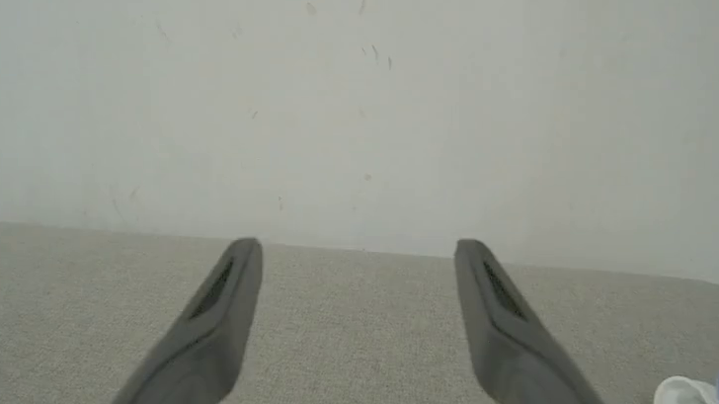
<question>Depth estimate for pixel (486, 45), please. (in centimeters) Roughly is fine. Don't use digits.</question>
<answer>fifty-six centimetres</answer>
<question>am i right that pixel (102, 173) is further from camera than pixel (602, 377)
Write 1 for yes and 0 for no.</question>
<answer>1</answer>
<question>I'd like to know the distance between pixel (602, 377) and pixel (563, 391). (in centimeters) Roughly is fine. Don't use digits.</question>
<answer>thirty-two centimetres</answer>
